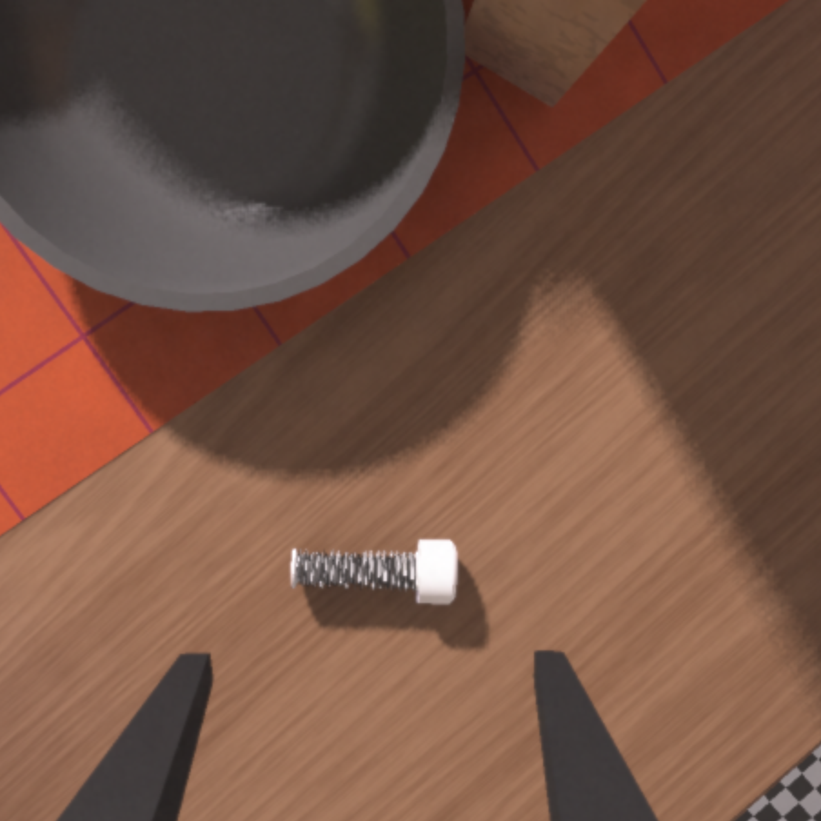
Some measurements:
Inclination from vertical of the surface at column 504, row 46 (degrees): 0
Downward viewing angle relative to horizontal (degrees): 85
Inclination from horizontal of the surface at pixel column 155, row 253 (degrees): 52
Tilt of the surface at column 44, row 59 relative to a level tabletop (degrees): 39
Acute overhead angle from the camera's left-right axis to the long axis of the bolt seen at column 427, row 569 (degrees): 2
